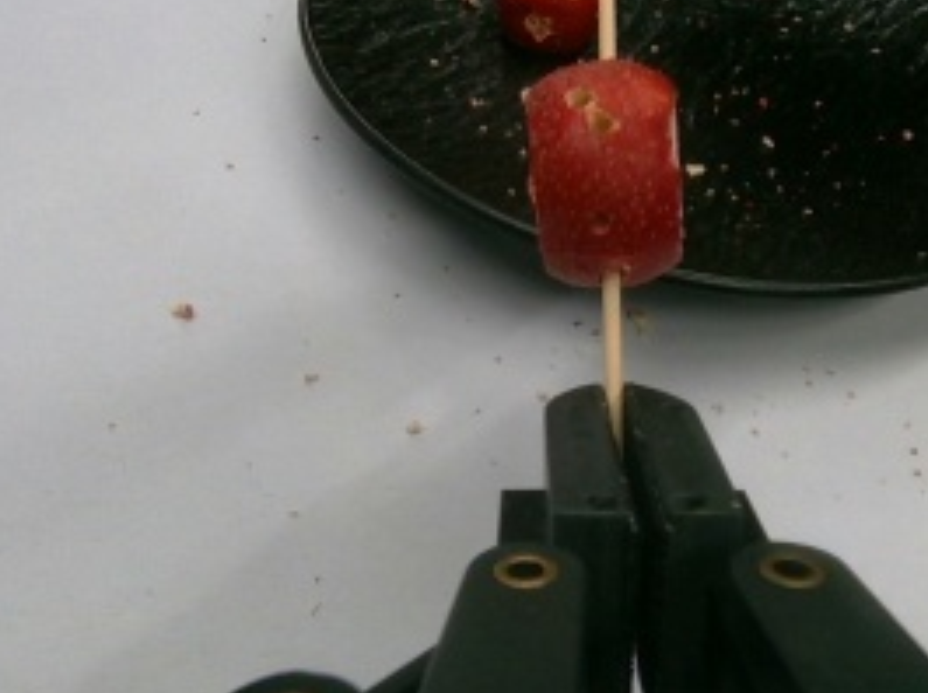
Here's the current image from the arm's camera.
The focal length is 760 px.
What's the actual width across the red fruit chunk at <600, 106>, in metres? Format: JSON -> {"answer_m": 0.017}
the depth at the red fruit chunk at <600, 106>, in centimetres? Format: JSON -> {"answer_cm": 8.3}
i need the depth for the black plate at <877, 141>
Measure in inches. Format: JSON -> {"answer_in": 8.0}
